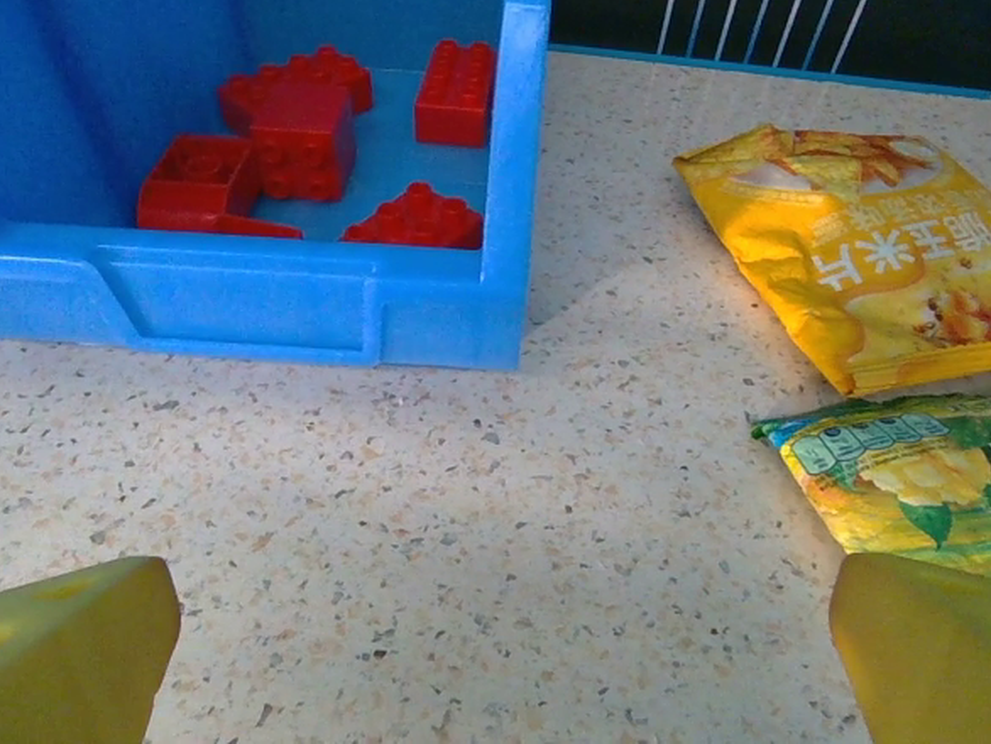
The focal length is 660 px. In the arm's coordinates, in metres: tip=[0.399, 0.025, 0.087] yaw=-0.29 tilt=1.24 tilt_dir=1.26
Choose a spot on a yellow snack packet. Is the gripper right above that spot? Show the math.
Yellow snack packet: at (890, 262)
Where the gripper would land: (478, 738)
Gap right in the picture ≈ 0.144 m
Gap up in the picture ≈ 0.145 m
Picture right, in the arm's axes = (cos(yaw), sin(yaw)) = (cos(-0.29), sin(-0.29)) = (0.958, -0.286)
Picture up, in the arm's axes = (-sin(yaw), cos(yaw)) = (0.286, 0.958)
Move = gap right · picture right + gap up · picture up = 0.144 · (0.958, -0.286) + 0.145 · (0.286, 0.958) = (0.179, 0.098) m
New position = tip + move = (0.399, 0.025) + (0.179, 0.098) = (0.578, 0.123) m
Length of the move = √(0.179² + 0.098²) = 0.204 m
Lined up (within 0.02 m)? 0.204 ≥ 0.02, so no
